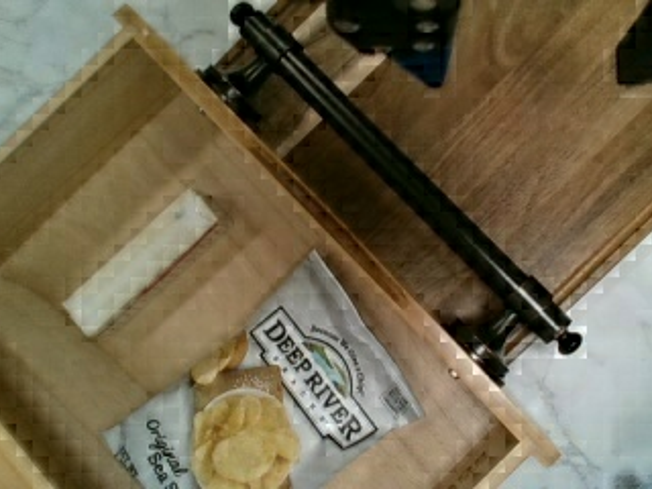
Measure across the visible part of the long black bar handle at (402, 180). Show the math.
Physical size ≈ 2.0 cm
Edge pixels: (394, 189), (417, 166)
Size in pixels = √((417 − 394)² + (189 − 166)²) = 33 px
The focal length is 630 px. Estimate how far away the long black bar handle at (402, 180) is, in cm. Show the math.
Distance = focal length × physical size / size in pixels = 630 × 2.0 / 33 = 38.2 cm
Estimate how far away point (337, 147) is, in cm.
46.6
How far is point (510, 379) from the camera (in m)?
0.45
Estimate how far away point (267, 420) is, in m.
0.40
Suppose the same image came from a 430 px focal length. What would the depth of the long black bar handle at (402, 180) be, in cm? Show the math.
Distance = focal length × physical size / size in pixels = 430 × 2.0 / 33 = 26.1 cm
